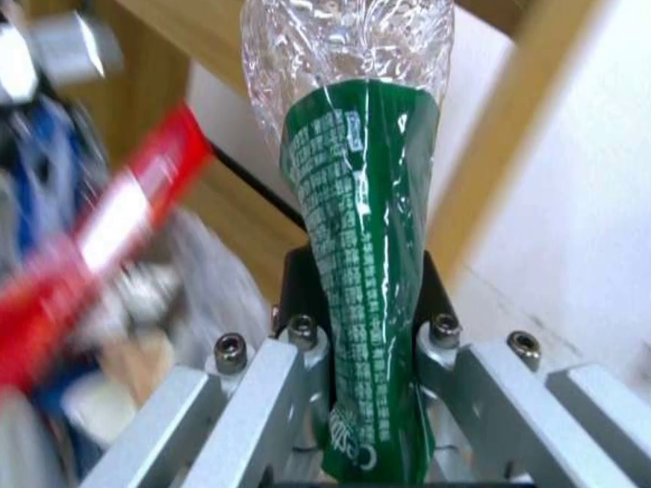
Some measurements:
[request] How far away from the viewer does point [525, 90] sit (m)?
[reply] 0.165 m
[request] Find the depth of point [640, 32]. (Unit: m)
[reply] 0.644 m
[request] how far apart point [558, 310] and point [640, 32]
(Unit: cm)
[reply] 43.3 cm
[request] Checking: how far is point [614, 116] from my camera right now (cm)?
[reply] 68.7 cm
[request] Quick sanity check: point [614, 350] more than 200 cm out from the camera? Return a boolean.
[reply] false
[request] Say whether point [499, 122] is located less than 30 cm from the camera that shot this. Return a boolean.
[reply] true
